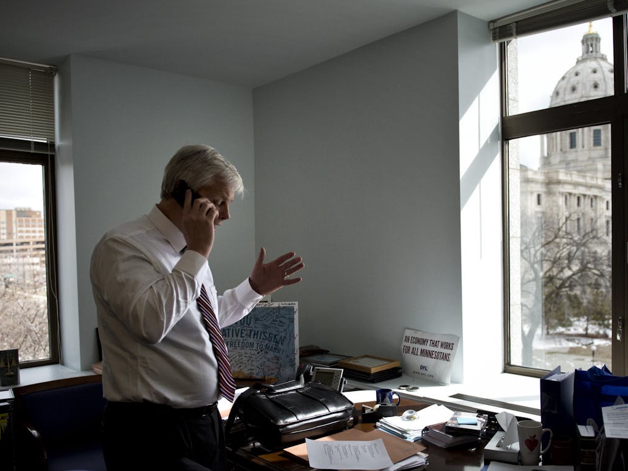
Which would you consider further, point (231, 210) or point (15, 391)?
point (231, 210)

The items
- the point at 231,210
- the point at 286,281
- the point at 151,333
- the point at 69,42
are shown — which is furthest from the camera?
the point at 231,210

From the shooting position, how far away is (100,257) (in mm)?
1695

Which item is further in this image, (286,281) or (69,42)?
(69,42)

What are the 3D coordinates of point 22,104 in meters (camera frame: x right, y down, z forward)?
(-1.95, -0.88, 3.87)

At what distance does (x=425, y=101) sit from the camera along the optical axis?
3.23 meters

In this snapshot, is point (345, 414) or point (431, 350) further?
point (431, 350)

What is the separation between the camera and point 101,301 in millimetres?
1731

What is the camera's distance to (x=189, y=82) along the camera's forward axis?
4253mm

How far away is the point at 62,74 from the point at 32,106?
0.99ft

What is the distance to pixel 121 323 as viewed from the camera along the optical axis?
170cm

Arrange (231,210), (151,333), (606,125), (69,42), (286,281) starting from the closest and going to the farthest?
(151,333) → (286,281) → (606,125) → (69,42) → (231,210)

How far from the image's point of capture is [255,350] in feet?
11.1

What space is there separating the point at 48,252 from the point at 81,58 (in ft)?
4.42

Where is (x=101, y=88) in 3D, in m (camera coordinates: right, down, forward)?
(-1.42, -0.98, 3.84)

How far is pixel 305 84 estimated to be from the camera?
13.3ft

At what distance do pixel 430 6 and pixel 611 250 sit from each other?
5.27ft

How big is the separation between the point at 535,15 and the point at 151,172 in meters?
2.69

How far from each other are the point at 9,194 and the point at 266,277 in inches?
103

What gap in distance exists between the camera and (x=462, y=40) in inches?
121

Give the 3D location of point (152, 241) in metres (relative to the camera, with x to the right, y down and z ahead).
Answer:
(-0.50, 0.02, 1.76)

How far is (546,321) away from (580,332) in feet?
0.66

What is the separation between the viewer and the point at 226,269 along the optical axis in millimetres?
4380
